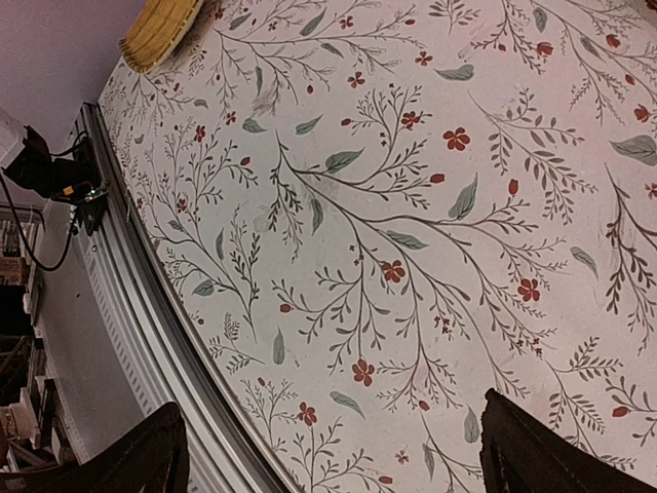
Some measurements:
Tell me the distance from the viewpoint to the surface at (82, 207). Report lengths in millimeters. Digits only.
475

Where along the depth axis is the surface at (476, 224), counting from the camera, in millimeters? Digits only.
201

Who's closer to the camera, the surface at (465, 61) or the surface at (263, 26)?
surface at (465, 61)

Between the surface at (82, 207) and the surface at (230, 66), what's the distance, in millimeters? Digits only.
362

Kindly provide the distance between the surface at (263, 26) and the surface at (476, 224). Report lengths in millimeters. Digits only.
282

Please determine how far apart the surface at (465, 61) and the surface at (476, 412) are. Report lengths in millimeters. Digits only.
233

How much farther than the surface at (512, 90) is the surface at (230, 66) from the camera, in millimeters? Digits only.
131

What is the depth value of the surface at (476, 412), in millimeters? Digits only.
191

